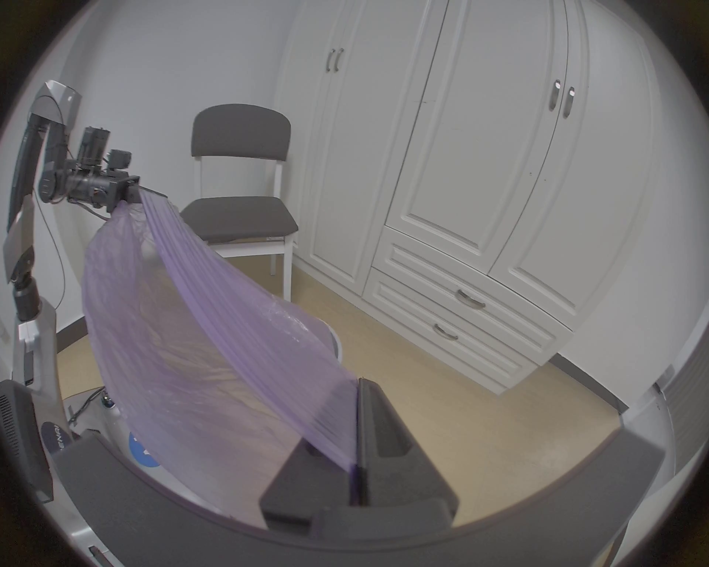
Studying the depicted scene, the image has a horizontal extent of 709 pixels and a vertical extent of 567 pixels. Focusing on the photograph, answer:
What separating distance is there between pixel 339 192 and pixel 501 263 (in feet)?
2.15

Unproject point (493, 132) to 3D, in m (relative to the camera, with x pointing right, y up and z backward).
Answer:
(0.390, 0.425, -0.371)

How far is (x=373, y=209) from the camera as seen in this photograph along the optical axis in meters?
0.69

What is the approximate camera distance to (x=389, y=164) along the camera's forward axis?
58.7 centimetres

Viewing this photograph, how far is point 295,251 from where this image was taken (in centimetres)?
107.0

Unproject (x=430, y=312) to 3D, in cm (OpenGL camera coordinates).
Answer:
(30.2, -11.2, -72.7)

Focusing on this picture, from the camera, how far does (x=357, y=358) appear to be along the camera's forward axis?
72.7 cm

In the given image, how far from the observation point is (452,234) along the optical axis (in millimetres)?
569

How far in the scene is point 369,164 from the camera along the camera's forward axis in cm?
62.4

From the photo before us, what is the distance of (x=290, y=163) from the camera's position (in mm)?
827

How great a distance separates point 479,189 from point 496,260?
0.22 m

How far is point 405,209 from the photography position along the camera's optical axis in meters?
0.62

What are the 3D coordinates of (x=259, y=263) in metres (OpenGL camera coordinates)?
(-0.574, 0.131, -1.085)

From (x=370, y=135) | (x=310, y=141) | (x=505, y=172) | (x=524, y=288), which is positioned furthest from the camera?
(x=310, y=141)

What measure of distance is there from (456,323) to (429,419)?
0.37 meters

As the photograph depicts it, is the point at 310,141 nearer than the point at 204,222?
No

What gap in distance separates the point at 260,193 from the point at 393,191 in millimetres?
1012

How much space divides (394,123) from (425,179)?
220 mm

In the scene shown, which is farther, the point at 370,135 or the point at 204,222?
the point at 370,135

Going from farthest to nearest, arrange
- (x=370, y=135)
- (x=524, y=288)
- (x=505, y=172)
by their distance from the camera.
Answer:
(x=370, y=135) > (x=524, y=288) > (x=505, y=172)

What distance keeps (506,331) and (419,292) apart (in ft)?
1.17

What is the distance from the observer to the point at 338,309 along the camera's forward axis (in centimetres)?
92.3
